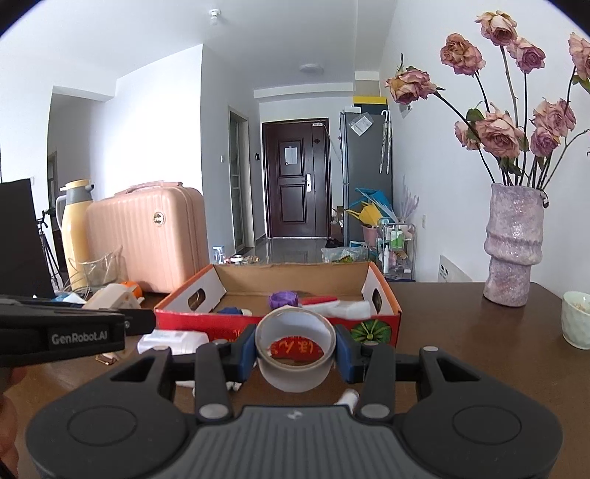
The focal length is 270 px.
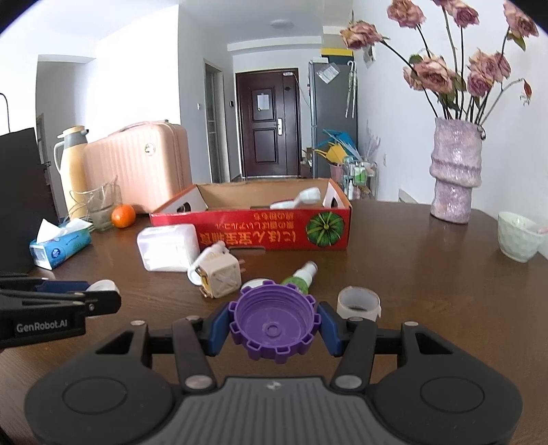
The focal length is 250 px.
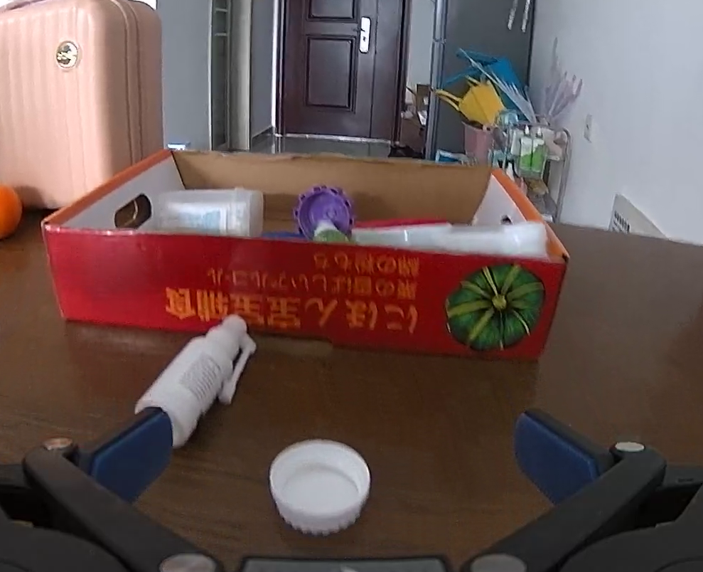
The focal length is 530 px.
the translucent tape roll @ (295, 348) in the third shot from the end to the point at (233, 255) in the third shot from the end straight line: 338 centimetres
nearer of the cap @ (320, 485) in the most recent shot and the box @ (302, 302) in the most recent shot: the cap
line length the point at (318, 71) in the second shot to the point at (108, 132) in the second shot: 271 centimetres
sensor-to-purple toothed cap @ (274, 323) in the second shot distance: 13 centimetres
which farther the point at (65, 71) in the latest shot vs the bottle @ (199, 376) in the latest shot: the point at (65, 71) in the latest shot
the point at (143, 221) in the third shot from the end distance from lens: 51 centimetres
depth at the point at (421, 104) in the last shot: 377 centimetres
